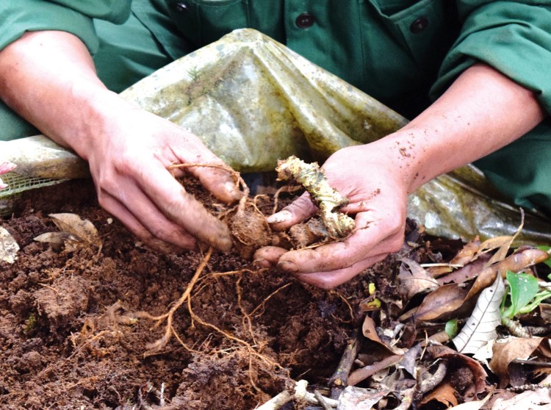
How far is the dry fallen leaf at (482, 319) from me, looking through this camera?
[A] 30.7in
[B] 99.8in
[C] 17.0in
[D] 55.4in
A

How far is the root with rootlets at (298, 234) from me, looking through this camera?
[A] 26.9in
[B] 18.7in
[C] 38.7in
A

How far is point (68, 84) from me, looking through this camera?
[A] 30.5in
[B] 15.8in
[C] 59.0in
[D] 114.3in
A

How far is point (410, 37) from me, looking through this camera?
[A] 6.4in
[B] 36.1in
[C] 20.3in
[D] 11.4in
B

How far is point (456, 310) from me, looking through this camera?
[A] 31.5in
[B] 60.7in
A

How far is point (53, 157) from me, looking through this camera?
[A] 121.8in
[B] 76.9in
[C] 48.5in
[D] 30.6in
D

